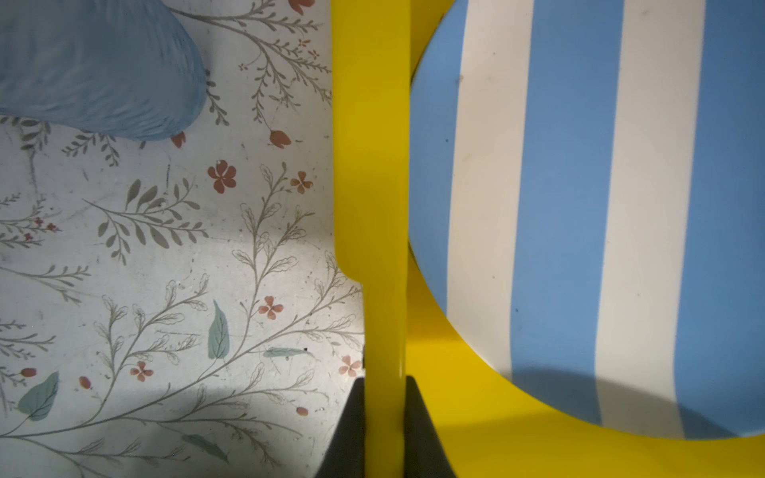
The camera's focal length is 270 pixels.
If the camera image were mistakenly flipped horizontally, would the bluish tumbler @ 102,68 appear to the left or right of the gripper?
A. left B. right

B

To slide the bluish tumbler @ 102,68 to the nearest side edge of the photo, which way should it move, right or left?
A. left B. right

A

